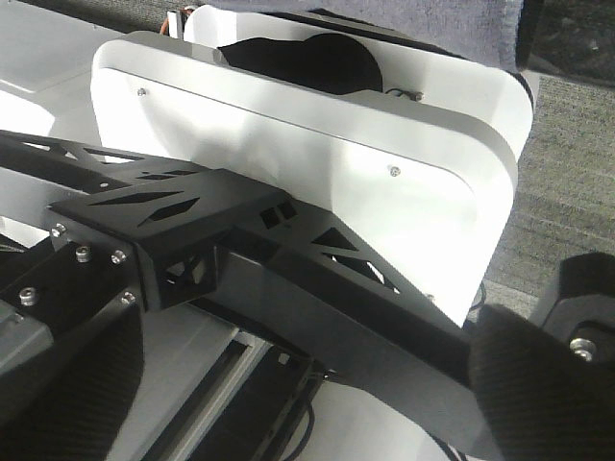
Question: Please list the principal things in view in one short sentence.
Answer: The view contains a white housing, a black frame with cut-outs, metal screws, some cables and a carpeted floor.

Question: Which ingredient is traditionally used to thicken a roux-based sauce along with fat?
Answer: Flour

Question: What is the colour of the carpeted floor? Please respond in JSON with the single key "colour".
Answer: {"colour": "grey"}

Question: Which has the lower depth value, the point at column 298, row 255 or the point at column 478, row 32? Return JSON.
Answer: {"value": "point at column 478, row 32"}

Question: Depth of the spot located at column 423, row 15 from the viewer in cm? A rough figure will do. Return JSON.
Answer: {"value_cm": 18}

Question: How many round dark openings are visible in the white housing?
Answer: One

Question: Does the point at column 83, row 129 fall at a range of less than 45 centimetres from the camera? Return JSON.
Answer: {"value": false}

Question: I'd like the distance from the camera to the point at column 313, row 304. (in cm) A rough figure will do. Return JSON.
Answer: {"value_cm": 34}

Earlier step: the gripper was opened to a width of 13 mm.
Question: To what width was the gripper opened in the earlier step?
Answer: 13 mm

